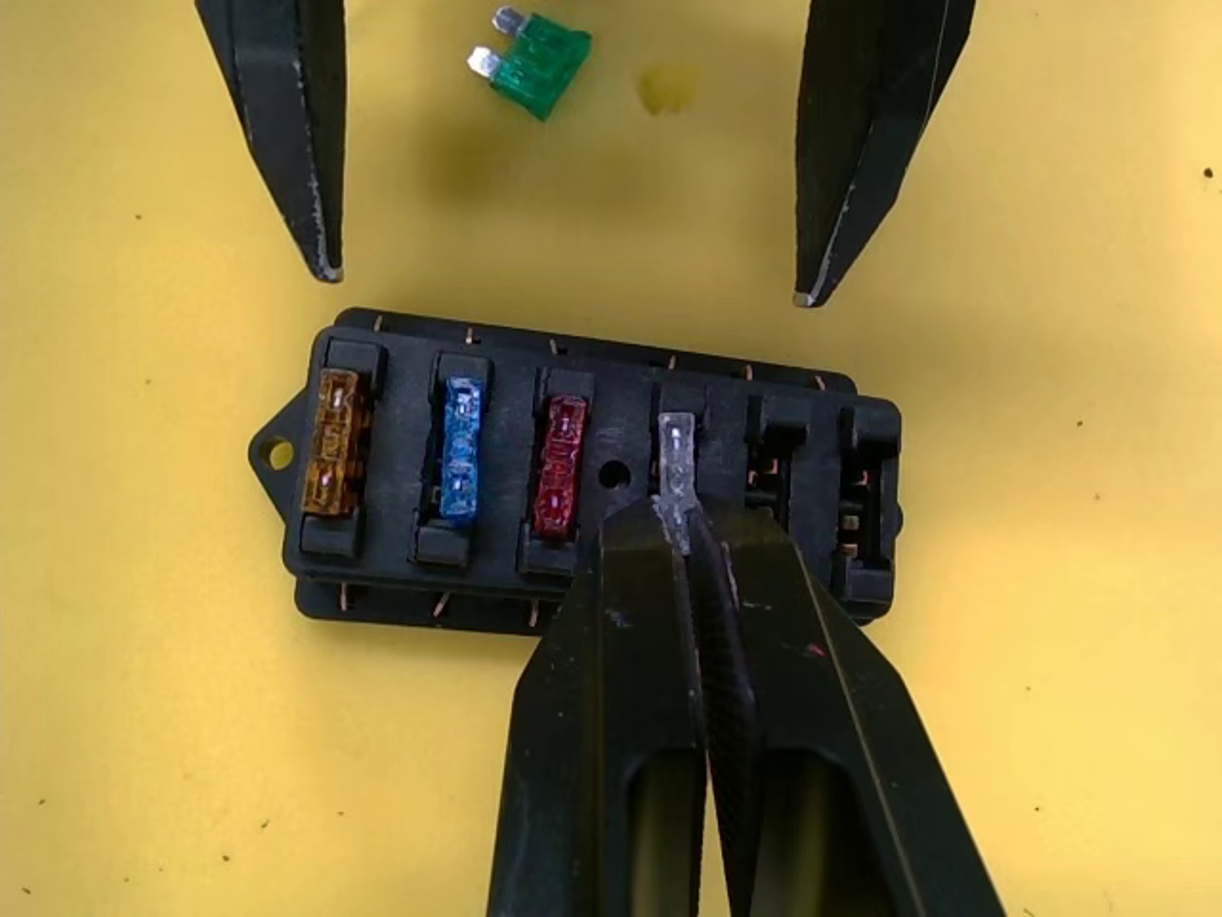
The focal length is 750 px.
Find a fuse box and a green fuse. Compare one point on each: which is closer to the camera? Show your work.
Fuse box: at (575, 480), depth: about 10.2 cm
Green fuse: at (531, 63), depth: about 13.8 cm
Compare the depths: 10.2 < 13.8
Closer: fuse box
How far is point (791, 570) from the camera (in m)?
0.077
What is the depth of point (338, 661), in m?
0.121
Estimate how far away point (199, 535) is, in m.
0.120
